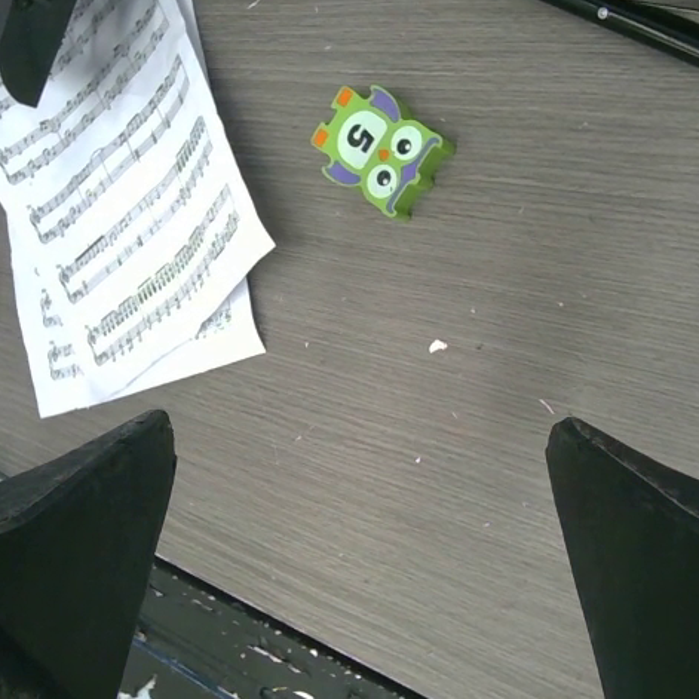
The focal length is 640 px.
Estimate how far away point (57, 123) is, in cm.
47.0
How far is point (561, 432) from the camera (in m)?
0.14
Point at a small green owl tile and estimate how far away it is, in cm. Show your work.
Pixel: (386, 150)
Edge pixels: (355, 186), (404, 108)
Size in the image = √((404 − 355)² + (186 − 108)²) = 92 px
Actual size ≈ 4.7 cm
Depth = focal length × actual size ÷ size in the image = 640 × 4.7 ÷ 92 = 32.7 cm
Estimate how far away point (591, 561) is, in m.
0.12
